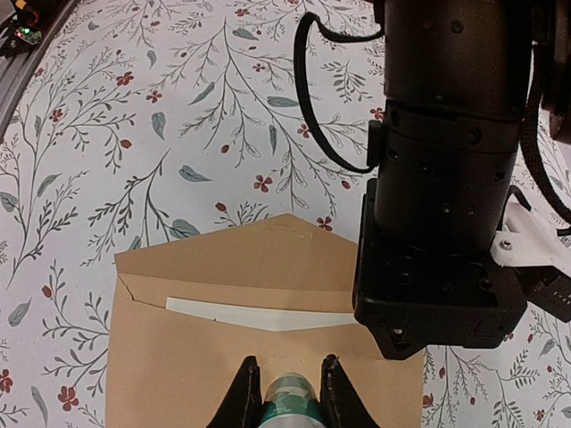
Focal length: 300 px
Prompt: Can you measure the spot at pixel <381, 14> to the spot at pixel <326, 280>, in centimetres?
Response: The distance is about 15.6 centimetres.

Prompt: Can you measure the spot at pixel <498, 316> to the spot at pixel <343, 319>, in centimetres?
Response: The distance is about 12.1 centimetres.

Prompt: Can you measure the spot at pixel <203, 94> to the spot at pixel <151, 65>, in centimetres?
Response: The distance is about 7.4 centimetres.

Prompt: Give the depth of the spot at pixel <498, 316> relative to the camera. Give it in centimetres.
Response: The spot at pixel <498, 316> sits about 8.4 centimetres away.

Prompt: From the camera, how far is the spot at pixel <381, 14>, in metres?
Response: It's 0.088 metres away.

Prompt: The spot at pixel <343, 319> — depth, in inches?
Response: 7.6 inches, roughly.

